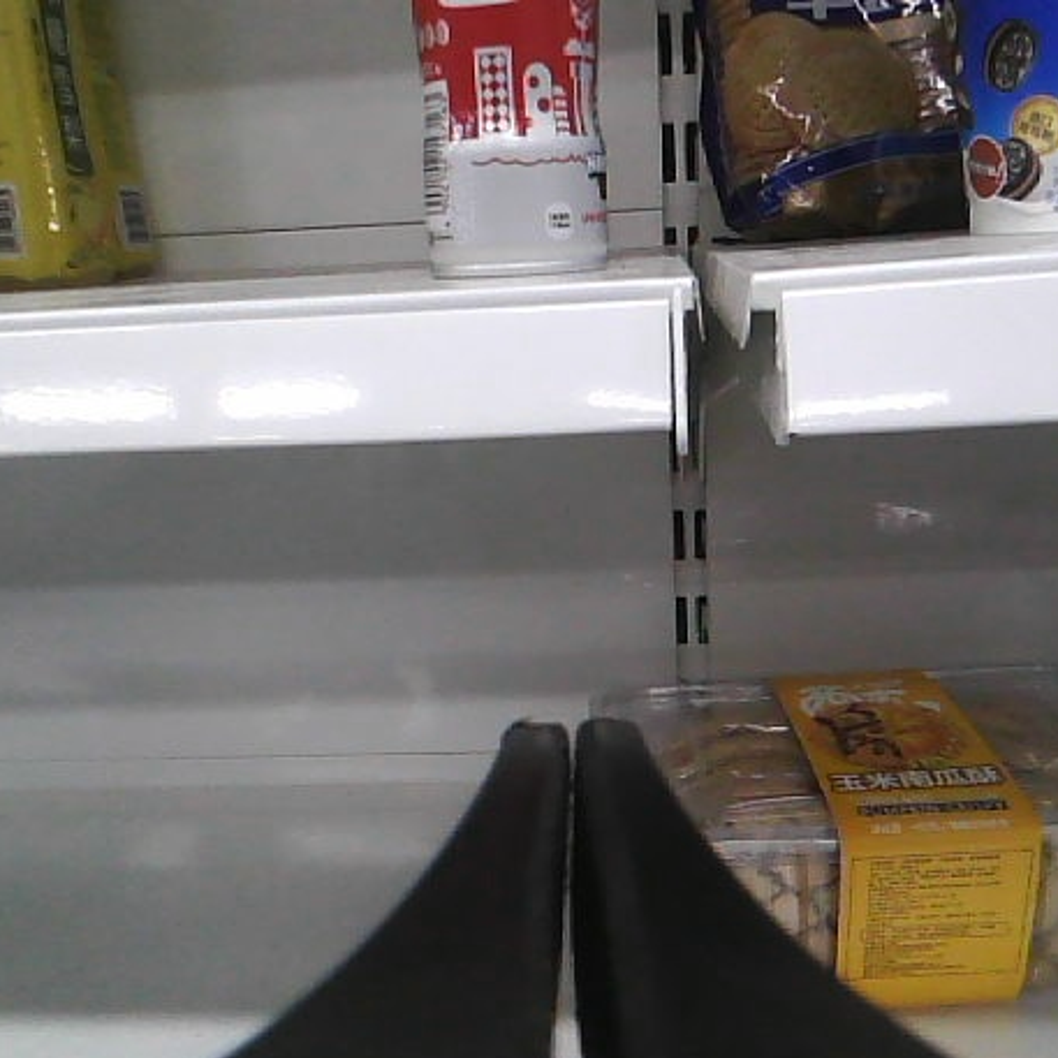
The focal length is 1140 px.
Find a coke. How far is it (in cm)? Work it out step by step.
Location: (510, 140)
Edge pixels: (425, 139), (600, 132)
Apparent span = √((600 - 425)² + (139 - 132)²) = 175 px
True span ≈ 4.9 cm
Distance = focal length · true span / apparent span = 1140 · 4.9 / 175 = 31.9 cm
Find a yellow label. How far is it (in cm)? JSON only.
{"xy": [917, 813], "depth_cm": 42.8}
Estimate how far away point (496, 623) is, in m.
0.637
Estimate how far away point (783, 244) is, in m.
0.467
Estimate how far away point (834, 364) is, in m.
0.223
